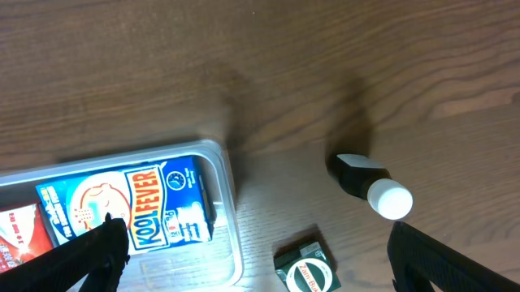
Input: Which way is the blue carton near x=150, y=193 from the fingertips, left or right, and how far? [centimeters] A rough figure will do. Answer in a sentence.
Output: The off-center distance of the blue carton near x=150, y=193 from the gripper centerline is 12 cm left.
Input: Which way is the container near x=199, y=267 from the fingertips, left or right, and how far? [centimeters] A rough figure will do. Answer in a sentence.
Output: The off-center distance of the container near x=199, y=267 from the gripper centerline is 8 cm left.
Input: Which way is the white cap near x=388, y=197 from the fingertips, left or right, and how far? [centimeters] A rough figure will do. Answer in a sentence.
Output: The off-center distance of the white cap near x=388, y=197 from the gripper centerline is 10 cm right.
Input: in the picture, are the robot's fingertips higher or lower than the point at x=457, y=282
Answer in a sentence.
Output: The robot's fingertips are higher in the picture.
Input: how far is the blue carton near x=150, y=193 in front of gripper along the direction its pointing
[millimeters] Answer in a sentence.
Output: The remaining forward travel before the fingers are even with the blue carton near x=150, y=193 is 167 mm.
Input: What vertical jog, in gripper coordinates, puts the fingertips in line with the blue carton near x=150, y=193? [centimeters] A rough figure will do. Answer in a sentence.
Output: For the arm to point straight at the blue carton near x=150, y=193, its up/down shift in gripper coordinates is 10 cm down.
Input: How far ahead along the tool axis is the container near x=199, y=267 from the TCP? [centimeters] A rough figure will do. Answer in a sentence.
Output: The axial distance from the jaws to the container near x=199, y=267 is 17 cm.
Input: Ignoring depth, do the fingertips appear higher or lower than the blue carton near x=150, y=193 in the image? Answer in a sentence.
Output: The fingertips are lower in the image.
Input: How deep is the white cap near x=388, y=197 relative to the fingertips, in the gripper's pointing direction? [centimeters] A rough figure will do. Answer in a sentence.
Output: Looking down the gripper's axis, the fingertips are behind the white cap near x=388, y=197 by 10 cm.
